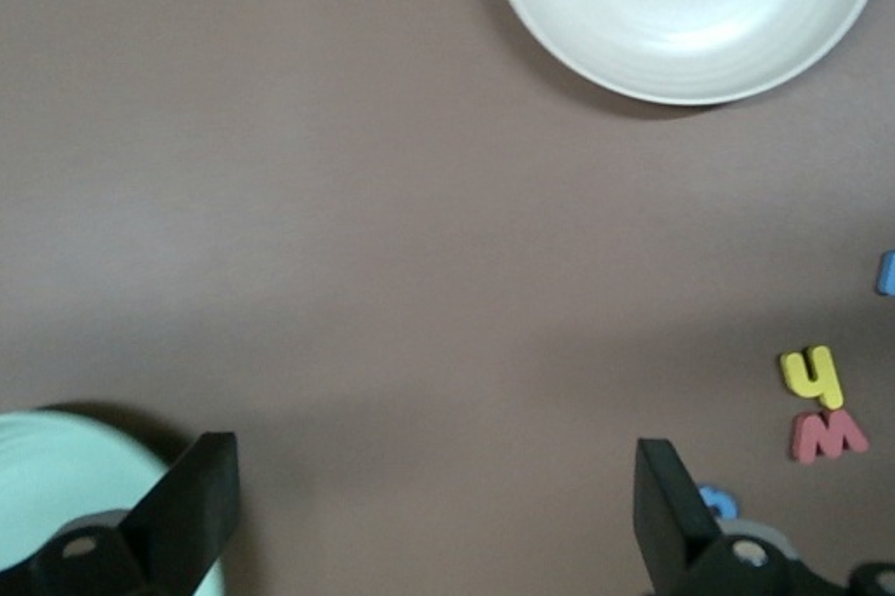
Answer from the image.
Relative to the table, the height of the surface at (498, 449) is 0.0 centimeters.
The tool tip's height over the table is 19.8 centimeters.
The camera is 36.4 centimeters above the table.
